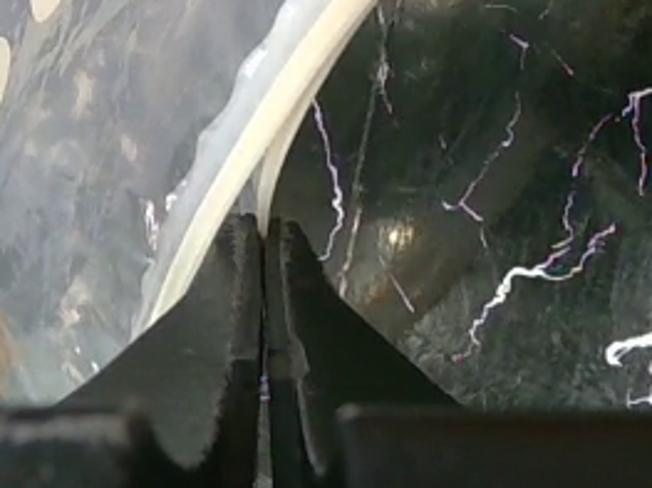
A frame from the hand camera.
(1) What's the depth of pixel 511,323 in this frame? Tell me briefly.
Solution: Pixel 511,323 lies at roughly 22 centimeters from the camera.
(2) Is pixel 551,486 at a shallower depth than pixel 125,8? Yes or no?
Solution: yes
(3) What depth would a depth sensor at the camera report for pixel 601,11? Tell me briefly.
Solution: In camera coordinates, pixel 601,11 has a depth of 19 centimeters.
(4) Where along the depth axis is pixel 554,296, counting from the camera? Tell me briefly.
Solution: The range from the camera to pixel 554,296 is 21 centimeters.
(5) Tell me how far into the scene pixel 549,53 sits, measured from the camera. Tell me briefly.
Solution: Pixel 549,53 has a depth from the camera of 20 centimeters.
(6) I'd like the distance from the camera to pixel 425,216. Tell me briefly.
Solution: Looking through the camera, pixel 425,216 is about 22 centimeters away.
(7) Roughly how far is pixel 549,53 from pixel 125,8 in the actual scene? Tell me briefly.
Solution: The straight-line distance between pixel 549,53 and pixel 125,8 is 11 centimeters.
